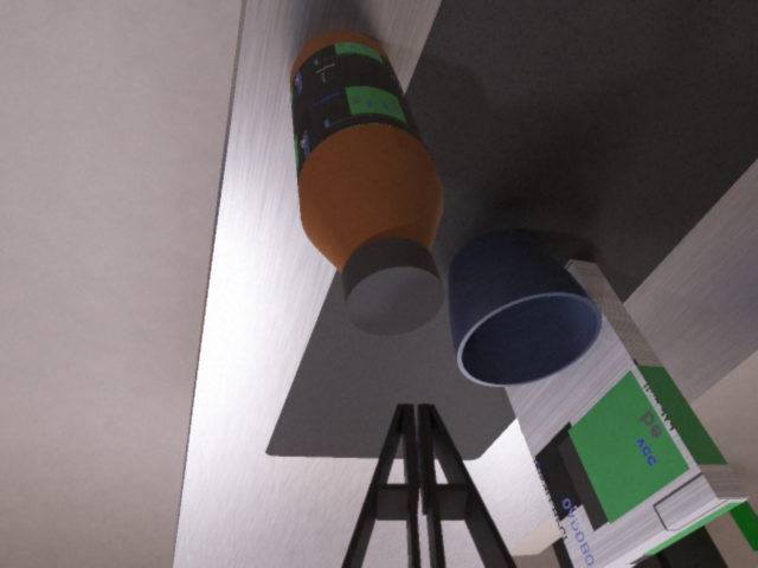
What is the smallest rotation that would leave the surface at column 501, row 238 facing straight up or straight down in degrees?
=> 75°.
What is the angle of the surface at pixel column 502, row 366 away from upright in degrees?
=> 6°.
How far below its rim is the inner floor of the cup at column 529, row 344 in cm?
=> 6 centimetres.
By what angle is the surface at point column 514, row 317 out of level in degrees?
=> 77°.
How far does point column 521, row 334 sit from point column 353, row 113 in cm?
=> 24 centimetres.
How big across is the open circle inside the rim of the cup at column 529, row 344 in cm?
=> 9 centimetres.
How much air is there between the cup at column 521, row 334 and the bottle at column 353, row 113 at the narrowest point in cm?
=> 10 centimetres.
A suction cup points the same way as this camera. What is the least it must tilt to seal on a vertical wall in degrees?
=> 44°.
